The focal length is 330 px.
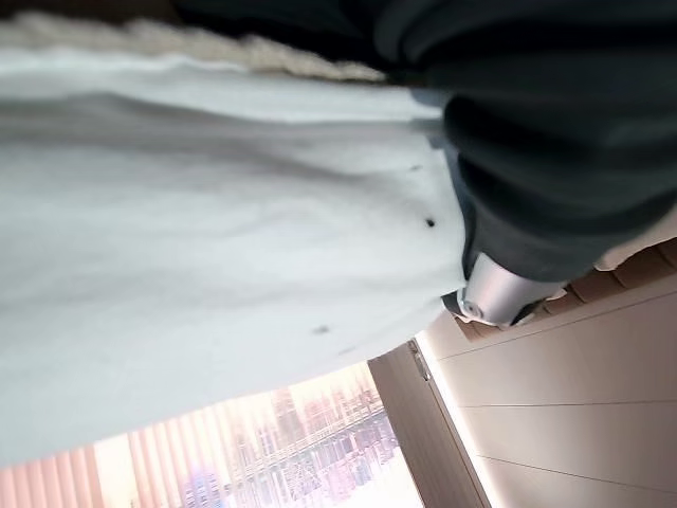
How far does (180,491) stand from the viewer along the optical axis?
60.33 inches

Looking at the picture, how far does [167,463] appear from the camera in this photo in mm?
1561

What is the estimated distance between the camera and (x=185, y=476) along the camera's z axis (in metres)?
1.558

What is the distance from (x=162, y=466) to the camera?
154.9 centimetres

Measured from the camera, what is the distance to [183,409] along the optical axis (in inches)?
8.91

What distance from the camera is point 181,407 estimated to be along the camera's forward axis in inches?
8.84
